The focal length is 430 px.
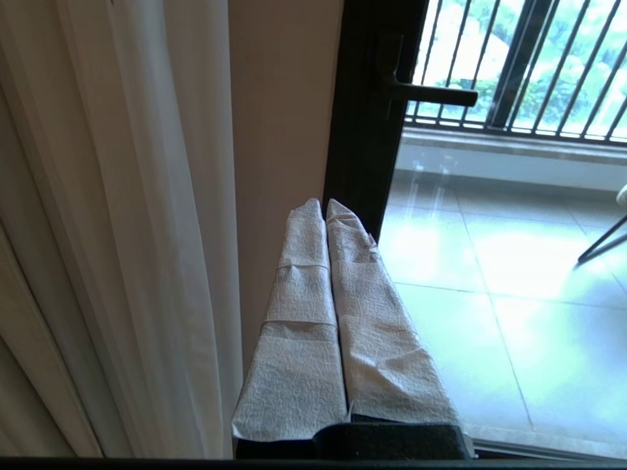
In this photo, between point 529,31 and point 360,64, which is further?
point 529,31

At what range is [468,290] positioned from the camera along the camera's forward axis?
174.1cm

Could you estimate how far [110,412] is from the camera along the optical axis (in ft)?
2.479

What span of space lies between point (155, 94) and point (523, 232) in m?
1.982

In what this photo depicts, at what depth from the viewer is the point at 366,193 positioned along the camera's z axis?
2.283 ft

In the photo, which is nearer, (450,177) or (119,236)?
(119,236)

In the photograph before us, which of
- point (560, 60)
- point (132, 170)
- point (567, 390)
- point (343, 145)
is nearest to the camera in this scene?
point (132, 170)

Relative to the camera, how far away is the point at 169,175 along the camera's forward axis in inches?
17.77

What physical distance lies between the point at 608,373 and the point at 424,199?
1.024 m

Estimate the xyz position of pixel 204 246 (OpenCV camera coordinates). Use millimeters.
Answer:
(-142, 16, 550)

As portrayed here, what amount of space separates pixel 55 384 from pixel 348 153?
582mm

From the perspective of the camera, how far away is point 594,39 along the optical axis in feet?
6.532

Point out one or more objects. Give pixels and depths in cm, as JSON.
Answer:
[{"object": "black door handle", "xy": [430, 94], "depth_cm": 54.6}]

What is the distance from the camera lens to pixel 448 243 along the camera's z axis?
193.9 cm

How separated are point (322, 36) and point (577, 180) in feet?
7.420

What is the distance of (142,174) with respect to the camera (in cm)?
43.7

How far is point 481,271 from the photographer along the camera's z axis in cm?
182.1

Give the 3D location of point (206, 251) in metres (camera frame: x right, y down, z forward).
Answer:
(-0.141, 0.023, 0.556)
